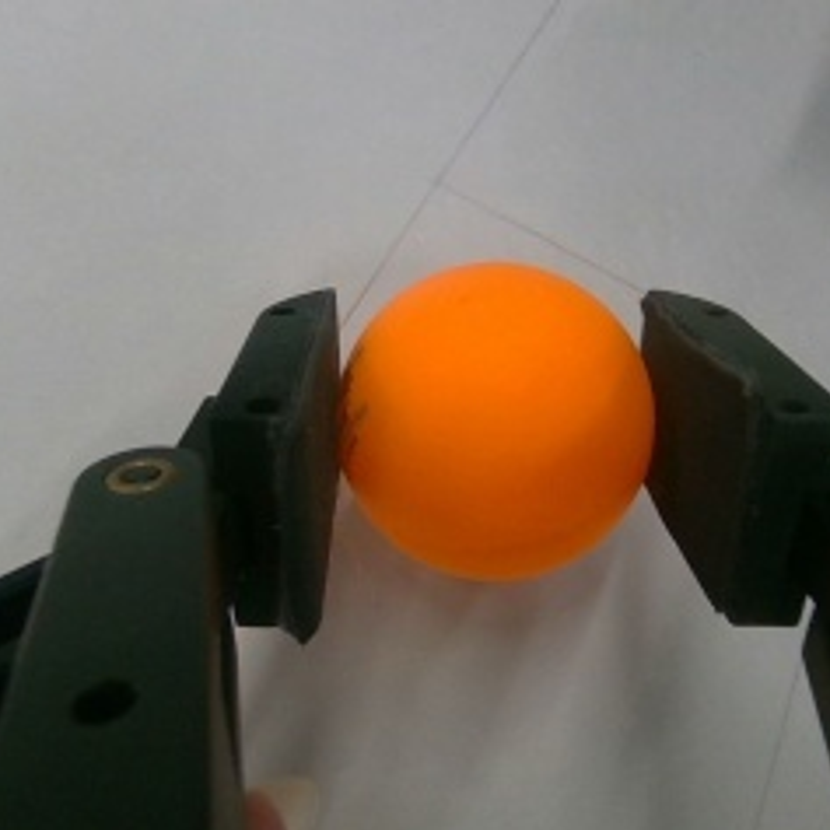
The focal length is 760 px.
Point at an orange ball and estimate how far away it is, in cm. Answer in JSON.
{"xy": [495, 422], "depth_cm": 7.4}
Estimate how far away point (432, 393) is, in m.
0.075
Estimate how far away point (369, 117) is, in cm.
14.9
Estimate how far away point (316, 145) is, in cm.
14.5
